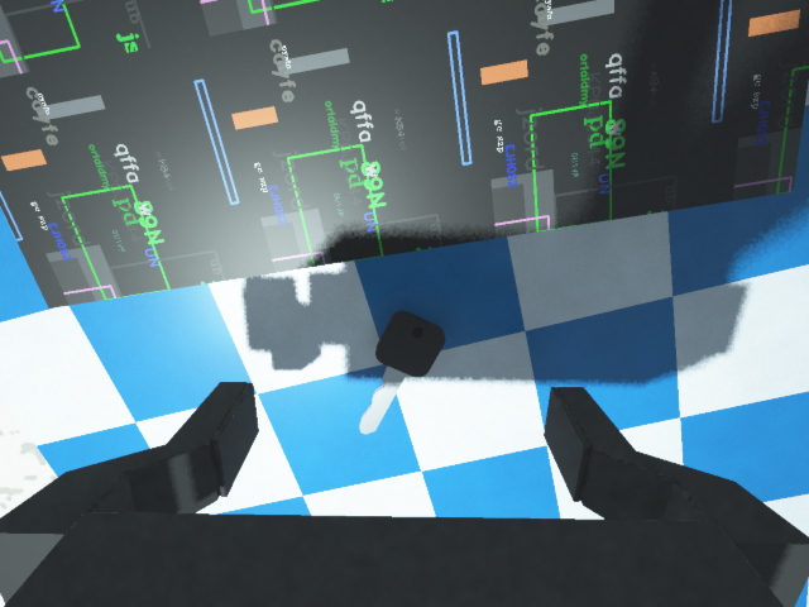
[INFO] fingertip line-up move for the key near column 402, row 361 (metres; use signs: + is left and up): [0.000, 0.004]
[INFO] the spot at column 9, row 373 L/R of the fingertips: left
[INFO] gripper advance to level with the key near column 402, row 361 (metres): 0.023
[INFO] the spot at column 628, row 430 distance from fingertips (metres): 0.094
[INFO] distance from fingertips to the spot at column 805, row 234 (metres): 0.140
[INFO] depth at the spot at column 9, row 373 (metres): 0.164
